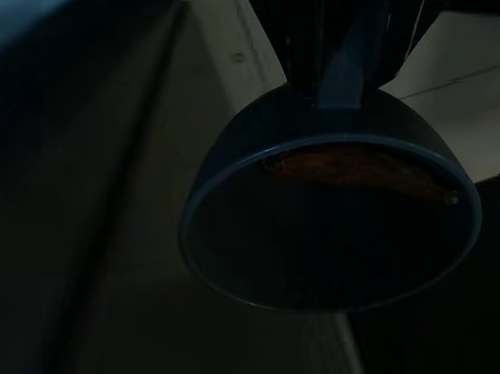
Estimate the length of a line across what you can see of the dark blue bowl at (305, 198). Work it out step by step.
True size ≈ 7.8 cm
Endpoints: (190, 191), (480, 210)
Apparent size = √((480 - 190)² + (210 - 191)²) = 291 px
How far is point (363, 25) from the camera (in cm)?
7.4
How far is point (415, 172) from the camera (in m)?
0.110
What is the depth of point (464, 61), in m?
0.842
